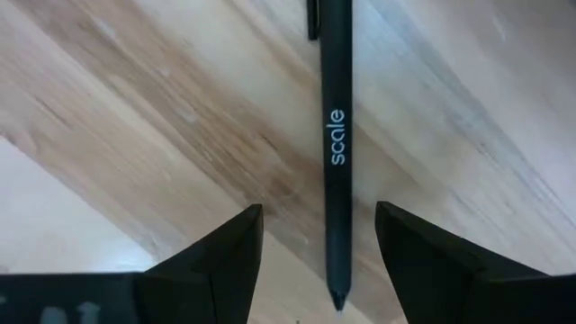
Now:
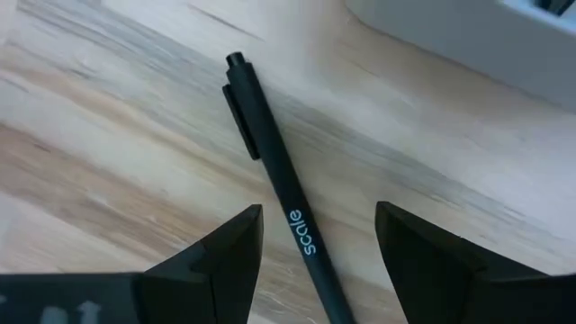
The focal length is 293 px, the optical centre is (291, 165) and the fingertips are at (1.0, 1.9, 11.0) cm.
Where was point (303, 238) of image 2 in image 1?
[336, 145]
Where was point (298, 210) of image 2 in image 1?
[342, 111]
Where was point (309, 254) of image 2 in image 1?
[335, 164]
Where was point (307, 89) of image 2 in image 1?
out of view
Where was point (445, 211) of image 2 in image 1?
[483, 166]
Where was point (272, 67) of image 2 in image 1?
out of view
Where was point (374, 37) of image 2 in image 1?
out of view
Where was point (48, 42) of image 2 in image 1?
out of view
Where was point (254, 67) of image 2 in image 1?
out of view
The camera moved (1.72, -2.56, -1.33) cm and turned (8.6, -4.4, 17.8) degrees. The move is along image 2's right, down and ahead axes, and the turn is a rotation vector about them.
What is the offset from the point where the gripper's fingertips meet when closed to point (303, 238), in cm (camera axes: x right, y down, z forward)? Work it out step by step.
Match in image 1: (336, 145)
Lens distortion: small
Without the rotation = (336, 145) rotated by (-8.6, 4.4, -17.8) degrees = (357, 172)
Shift in y = 172 - 238 = -66 px
Pixels from centre = 172 - 165 = 7 px
Depth = (focal length * move down - pixels from centre * move ahead) / shift = (293 * (-2.56) - 7 * (-1.33)) / (-66) = (-750.08 - (-9.31)) / (-66) = -740.77 / (-66) = 11.2 cm
Right of the camera = (x - centre x) * depth / focal length = (303 - 291) * 11.2 / 293 = 0.5 cm
Down from the camera = (y - centre y) * depth / focal length = (238 - 165) * 11.2 / 293 = 2.8 cm
Offset = (right, down, depth) - fingertips = (0.5, 2.8, 11.2) - (1.0, 1.9, 11.0) = (-0.5, 0.9, 0.2) cm
Would the fingertips close on that exact spot? yes
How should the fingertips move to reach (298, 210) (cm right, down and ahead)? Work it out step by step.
Match in image 1: (342, 111)
Lens distortion: small
Without the rotation = (342, 111) rotated by (-8.6, 4.4, -17.8) degrees = (352, 138)
Shift in y = 138 - 210 = -72 px
Pixels from centre = 138 - 165 = -27 px
Depth = (focal length * move down - pixels from centre * move ahead) / shift = (293 * (-2.56) - (-27) * (-1.33)) / (-72) = (-750.08 - 35.91) / (-72) = -785.99 / (-72) = 10.9 cm
Right of the camera = (x - centre x) * depth / focal length = (298 - 291) * 10.9 / 293 = 0.3 cm
Down from the camera = (y - centre y) * depth / focal length = (210 - 165) * 10.9 / 293 = 1.7 cm
Offset = (right, down, depth) - fingertips = (0.3, 1.7, 10.9) - (1.0, 1.9, 11.0) = (-0.7, -0.2, -0.1) cm
Would the fingertips close on that exact spot? yes
